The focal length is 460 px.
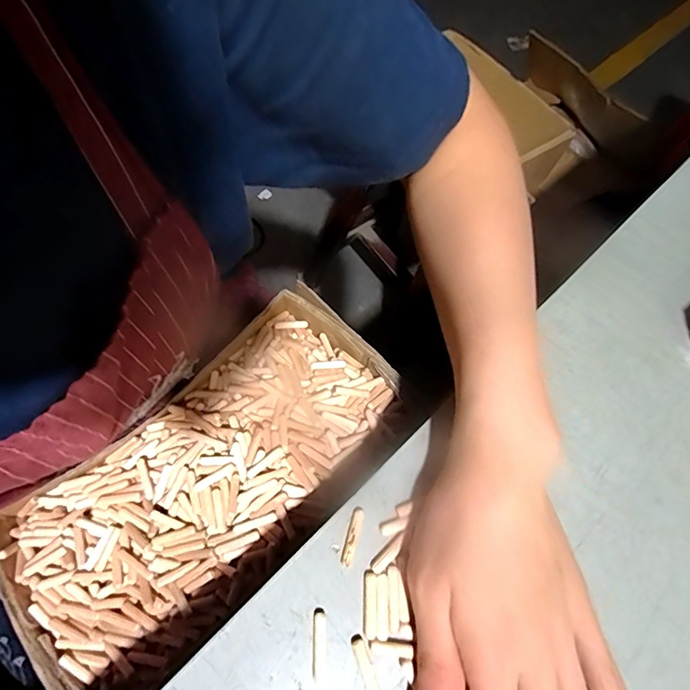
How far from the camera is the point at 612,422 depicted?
0.289 m

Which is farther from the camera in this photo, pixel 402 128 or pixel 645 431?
pixel 645 431

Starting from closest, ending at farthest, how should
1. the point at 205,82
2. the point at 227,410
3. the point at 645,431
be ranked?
the point at 205,82 → the point at 645,431 → the point at 227,410

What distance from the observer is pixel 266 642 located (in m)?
0.226

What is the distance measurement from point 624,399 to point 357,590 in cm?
20.6

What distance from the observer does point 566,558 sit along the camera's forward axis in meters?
0.230

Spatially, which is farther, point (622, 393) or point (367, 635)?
point (622, 393)

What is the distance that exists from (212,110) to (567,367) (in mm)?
260

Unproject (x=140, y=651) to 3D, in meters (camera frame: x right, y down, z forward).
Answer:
(-0.128, 0.192, 0.287)

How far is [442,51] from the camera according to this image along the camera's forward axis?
0.255 metres

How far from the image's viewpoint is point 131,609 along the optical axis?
0.959ft

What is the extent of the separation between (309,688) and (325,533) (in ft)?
0.226

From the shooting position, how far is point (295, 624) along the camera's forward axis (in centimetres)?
23.0

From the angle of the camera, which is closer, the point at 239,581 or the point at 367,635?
the point at 367,635

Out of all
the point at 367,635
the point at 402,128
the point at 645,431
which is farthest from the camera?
the point at 645,431

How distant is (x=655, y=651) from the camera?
0.240m

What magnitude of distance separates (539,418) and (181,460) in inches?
9.36

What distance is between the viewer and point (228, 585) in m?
0.294

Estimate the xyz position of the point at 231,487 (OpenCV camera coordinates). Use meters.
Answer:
(-0.078, 0.098, 0.314)

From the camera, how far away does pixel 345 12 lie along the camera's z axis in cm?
21.2

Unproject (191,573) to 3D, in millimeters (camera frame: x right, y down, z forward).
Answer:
(-100, 148, 298)

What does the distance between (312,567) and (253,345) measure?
197 millimetres

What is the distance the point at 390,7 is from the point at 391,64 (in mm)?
27
